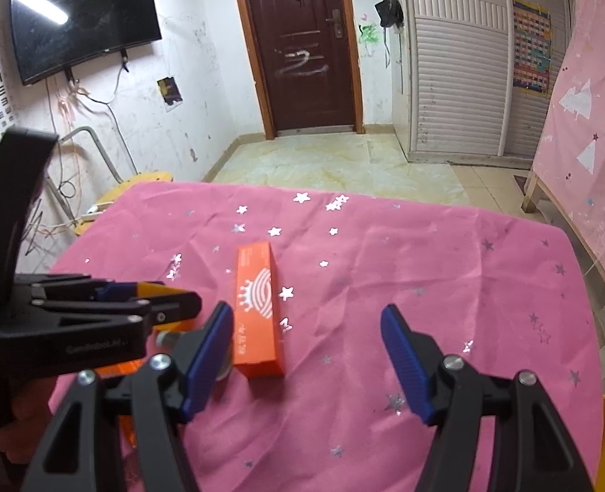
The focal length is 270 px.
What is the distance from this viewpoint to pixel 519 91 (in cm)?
122.3

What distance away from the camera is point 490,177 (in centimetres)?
153.2

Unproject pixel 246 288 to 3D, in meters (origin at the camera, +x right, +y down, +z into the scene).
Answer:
(-0.035, 0.027, 0.167)

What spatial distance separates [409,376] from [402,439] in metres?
0.067

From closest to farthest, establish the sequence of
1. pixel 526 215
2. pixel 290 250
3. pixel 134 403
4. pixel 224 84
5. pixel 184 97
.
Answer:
pixel 134 403 → pixel 290 250 → pixel 526 215 → pixel 184 97 → pixel 224 84

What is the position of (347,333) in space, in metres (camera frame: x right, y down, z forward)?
(0.027, 0.054, 0.160)

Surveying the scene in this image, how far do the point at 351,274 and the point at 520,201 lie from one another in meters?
1.782

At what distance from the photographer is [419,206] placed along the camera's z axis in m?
0.234

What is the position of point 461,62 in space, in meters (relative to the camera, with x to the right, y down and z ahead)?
(0.987, -1.141, 1.204)

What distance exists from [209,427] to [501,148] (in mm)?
2222

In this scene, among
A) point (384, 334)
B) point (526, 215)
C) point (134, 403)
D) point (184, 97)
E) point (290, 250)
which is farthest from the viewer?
point (184, 97)

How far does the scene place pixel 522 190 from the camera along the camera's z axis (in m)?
1.382

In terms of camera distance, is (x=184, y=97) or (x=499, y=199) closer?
(x=499, y=199)

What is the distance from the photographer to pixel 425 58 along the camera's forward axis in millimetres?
1248

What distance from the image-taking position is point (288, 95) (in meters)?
2.160

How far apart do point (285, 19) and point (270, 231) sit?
2343 millimetres

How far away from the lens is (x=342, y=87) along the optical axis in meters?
2.040

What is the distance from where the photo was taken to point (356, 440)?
11.3cm

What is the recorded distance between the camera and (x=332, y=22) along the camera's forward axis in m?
1.645

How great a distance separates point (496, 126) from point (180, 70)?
2.236 metres

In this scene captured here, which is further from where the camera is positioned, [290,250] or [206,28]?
[206,28]

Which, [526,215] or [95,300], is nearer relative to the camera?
[95,300]

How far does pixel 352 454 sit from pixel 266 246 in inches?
5.66
